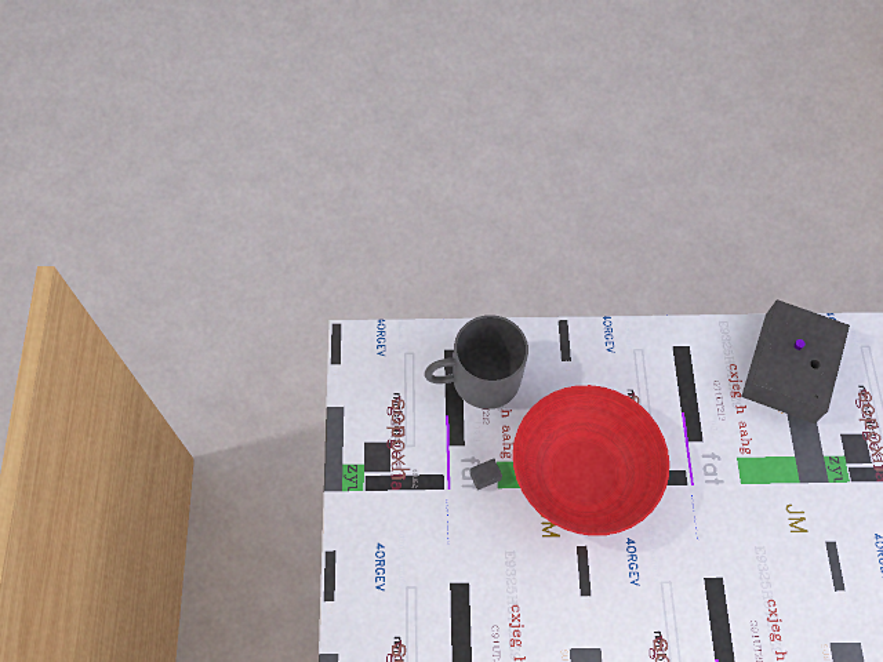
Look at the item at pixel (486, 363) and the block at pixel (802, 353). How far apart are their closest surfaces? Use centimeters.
28.0 centimeters

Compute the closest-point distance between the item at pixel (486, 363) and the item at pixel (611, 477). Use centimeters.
3.4 centimeters

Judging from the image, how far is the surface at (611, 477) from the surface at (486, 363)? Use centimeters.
21.3 centimeters

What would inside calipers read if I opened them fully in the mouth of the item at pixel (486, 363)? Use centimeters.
8.3 centimeters

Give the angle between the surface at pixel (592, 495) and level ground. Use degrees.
1°

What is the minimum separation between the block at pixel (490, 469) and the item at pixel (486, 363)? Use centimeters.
7.1 centimeters

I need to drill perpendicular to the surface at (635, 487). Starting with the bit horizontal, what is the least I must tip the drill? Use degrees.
48°

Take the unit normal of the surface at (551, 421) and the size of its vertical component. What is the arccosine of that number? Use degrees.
49°

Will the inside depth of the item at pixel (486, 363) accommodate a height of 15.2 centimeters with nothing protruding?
no

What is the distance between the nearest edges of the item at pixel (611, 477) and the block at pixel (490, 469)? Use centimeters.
2.4 centimeters

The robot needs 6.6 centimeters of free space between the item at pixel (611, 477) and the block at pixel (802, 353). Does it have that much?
yes

